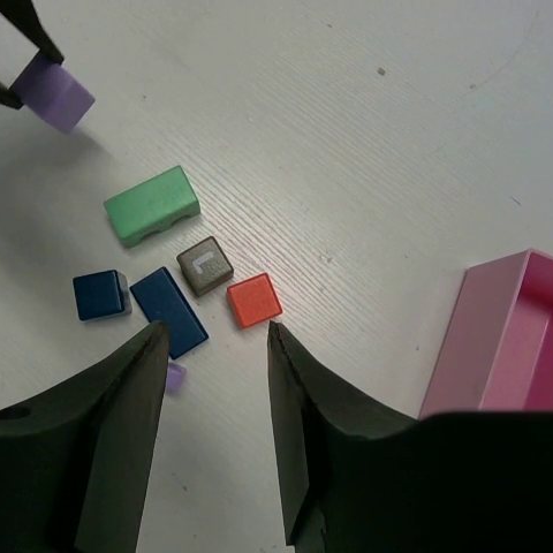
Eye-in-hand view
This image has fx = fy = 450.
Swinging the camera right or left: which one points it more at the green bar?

Left

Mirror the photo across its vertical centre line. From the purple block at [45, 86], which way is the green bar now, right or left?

Left

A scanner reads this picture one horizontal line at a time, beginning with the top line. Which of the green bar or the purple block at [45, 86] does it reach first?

The purple block

